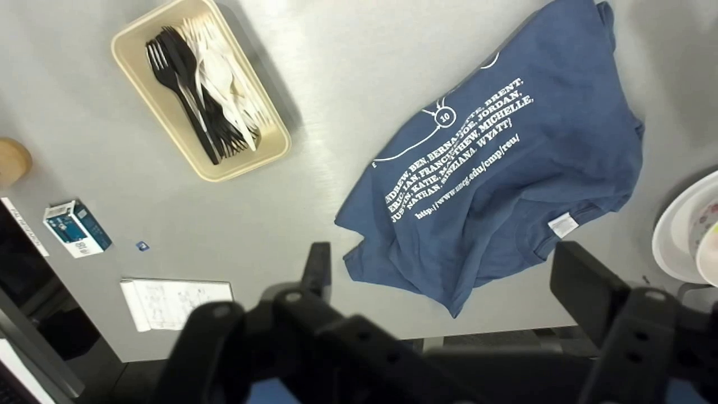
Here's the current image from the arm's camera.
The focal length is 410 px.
Question: What's the 3D distance the cutlery tray at (202, 95) to the whole t-shirt at (505, 151)?
Answer: 16.8 inches

Question: How much distance separates the camera from the cutlery tray at (202, 95)?
Answer: 22.1 inches

Question: Need depth of the surface at (94, 175) from the camera.
Answer: 25.9 inches

Question: The surface at (151, 359) from the surface at (601, 212), distance?
Answer: 36.4 inches

Question: What distance is there between the surface at (94, 175) and the surface at (432, 311)?
Answer: 24.5 inches

Question: For this photo, is the surface at (151, 359) or the surface at (601, 212) closer to the camera?
Answer: the surface at (601, 212)

Question: Tell me the distance between the camera and the whole t-shirt at (505, 151).
Answer: 22.9 inches

